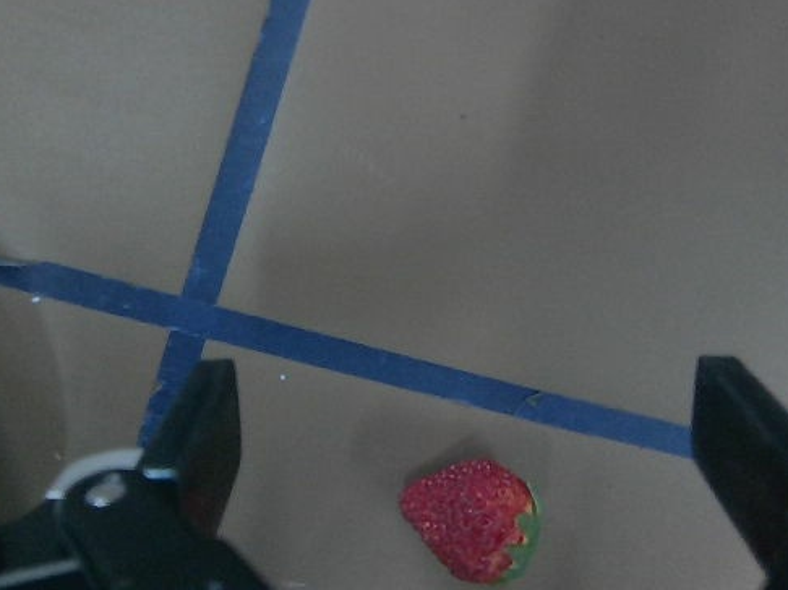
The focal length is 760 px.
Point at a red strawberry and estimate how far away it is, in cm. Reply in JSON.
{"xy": [472, 509], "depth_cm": 20.4}
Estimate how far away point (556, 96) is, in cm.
20.6
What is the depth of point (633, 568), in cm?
23.7
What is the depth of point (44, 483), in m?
0.209
